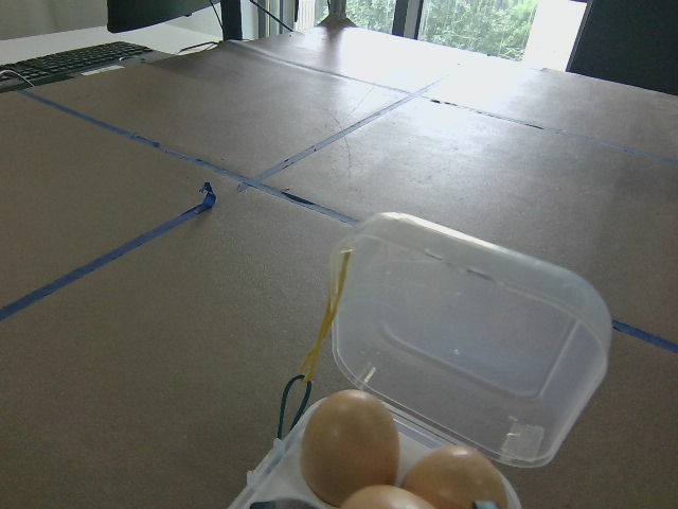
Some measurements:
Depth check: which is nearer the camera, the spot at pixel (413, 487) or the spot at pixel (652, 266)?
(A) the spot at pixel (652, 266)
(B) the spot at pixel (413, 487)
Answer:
B
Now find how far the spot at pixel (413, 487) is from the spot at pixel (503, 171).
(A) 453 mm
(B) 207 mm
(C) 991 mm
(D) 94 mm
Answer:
A
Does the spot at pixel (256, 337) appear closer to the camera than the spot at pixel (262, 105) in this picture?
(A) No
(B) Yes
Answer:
B
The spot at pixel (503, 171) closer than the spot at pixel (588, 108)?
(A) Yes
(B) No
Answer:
A
